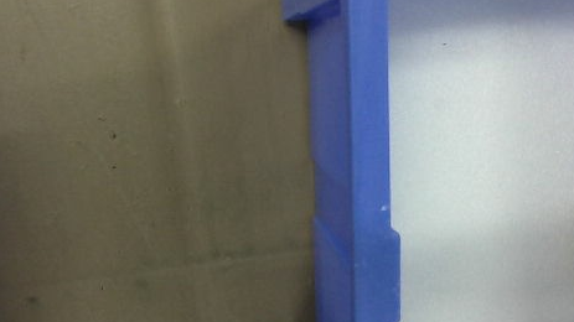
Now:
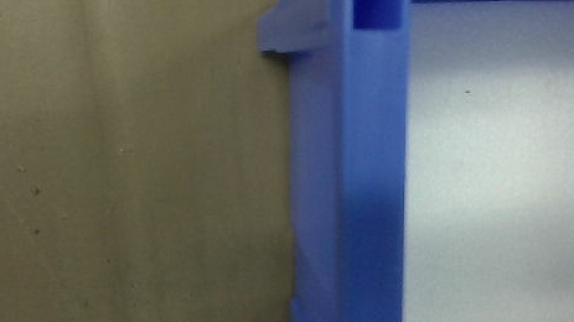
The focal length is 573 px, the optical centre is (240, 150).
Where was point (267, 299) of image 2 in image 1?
[294, 218]
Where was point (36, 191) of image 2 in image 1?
[113, 135]
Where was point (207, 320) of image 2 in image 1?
[247, 235]
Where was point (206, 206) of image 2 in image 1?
[245, 144]
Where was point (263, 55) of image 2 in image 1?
[286, 23]
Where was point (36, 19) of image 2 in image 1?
[112, 0]
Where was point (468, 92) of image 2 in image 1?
[446, 46]
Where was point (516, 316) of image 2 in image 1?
[491, 223]
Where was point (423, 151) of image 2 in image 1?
[413, 93]
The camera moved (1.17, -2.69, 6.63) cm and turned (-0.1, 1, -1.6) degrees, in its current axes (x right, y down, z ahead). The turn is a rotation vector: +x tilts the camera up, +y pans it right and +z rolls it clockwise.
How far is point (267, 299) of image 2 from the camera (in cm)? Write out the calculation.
Match in image 1: (294, 218)
Lens distortion: small
With the camera's turn undone = (294, 218) rotated by (0.1, -1, 1.6) degrees = (282, 218)
Parallax in y = 218 - 299 = -81 px
Pixels from centre = 218 - 150 = 68 px
Depth = (focal length · move down - pixels from centre · move ahead) / parallax = (573 · (-2.69) - 68 · 6.63) / (-81) = (-1541.37 - 450.84) / (-81) = -1992.21 / (-81) = 24.6 cm
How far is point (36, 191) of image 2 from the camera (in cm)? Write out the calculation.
Match in image 1: (113, 135)
Lens distortion: small
With the camera's turn undone = (113, 135) rotated by (0.1, -1, 1.6) degrees = (103, 130)
Parallax in x = 103 - 36 = 67 px
Pixels from centre = 103 - 240 = -137 px
Depth = (focal length · move right - pixels from centre · move ahead) / parallax = (573 · 1.17 - (-137) · 6.63) / 67 = (670.41 - (-908.31)) / 67 = 1578.72 / 67 = 23.6 cm
